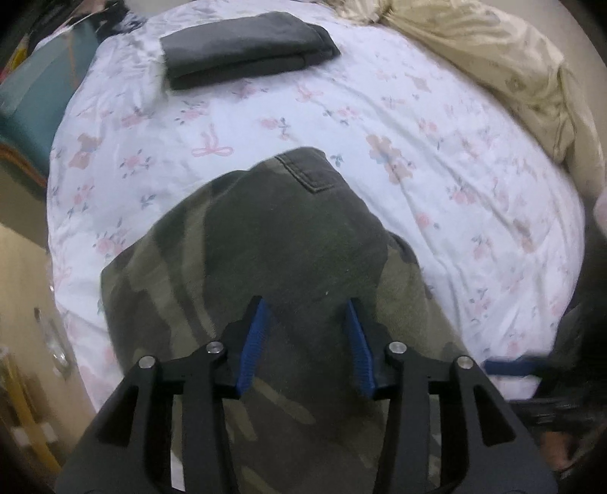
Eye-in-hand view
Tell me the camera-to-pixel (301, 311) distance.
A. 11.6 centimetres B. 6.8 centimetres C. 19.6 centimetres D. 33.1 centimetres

A

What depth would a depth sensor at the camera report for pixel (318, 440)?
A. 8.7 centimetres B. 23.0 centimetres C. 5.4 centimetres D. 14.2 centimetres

A

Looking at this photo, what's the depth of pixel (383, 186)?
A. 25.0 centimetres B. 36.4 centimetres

A

